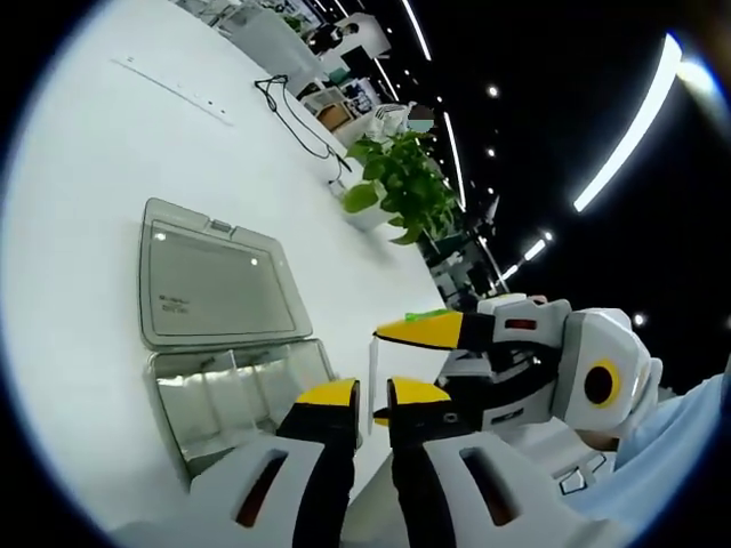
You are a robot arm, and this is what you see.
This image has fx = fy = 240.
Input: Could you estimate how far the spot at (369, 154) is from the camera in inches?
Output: 21.6 inches
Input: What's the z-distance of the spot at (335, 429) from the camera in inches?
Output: 2.7 inches
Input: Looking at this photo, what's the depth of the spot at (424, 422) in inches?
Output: 2.8 inches
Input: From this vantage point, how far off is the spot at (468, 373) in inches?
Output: 43.0 inches
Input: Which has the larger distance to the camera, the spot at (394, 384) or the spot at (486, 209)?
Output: the spot at (486, 209)
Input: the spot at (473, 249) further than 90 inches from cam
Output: yes
